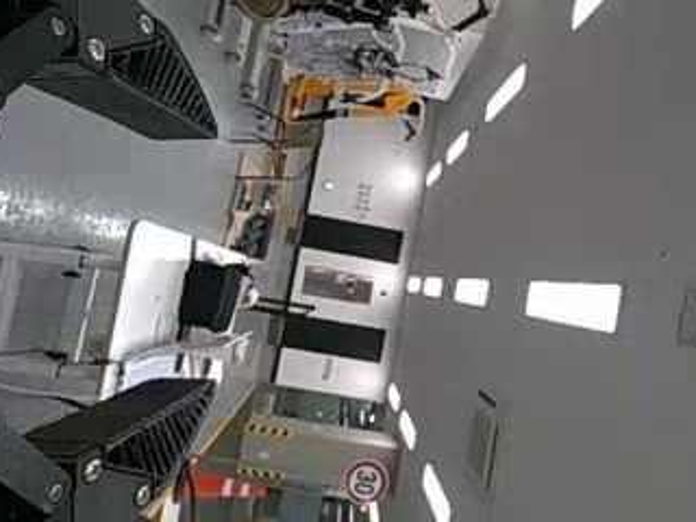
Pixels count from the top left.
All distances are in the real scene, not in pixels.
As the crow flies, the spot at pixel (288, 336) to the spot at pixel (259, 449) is 2.22 metres.
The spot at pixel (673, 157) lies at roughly 2.27 metres from the camera.
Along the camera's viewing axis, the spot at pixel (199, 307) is 1.45 metres out.
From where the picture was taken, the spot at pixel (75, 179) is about 2.06 metres away.
